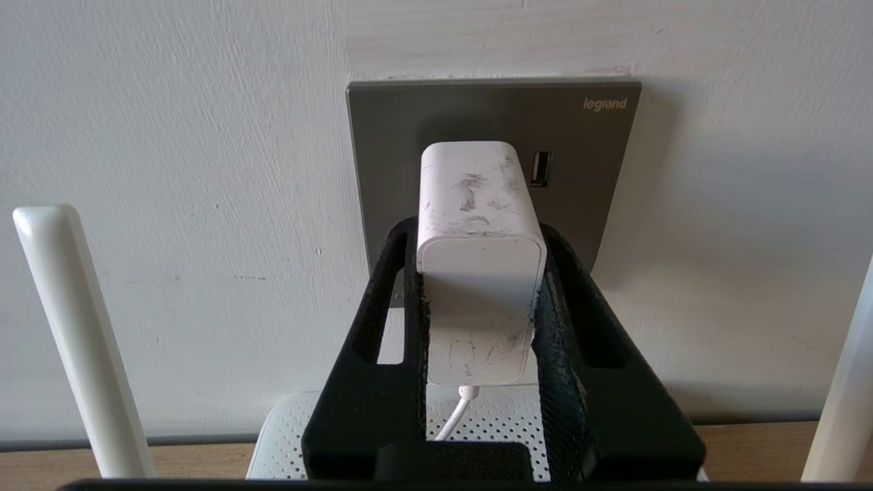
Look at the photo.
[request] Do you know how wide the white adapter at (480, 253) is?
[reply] Approximately 3.1 cm.
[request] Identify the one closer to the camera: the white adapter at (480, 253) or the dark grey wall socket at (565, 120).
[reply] The white adapter is closer.
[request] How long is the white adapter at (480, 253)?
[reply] 7.4 cm, roughly.
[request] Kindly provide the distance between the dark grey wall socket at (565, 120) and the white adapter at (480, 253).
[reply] Close to 6.5 cm.
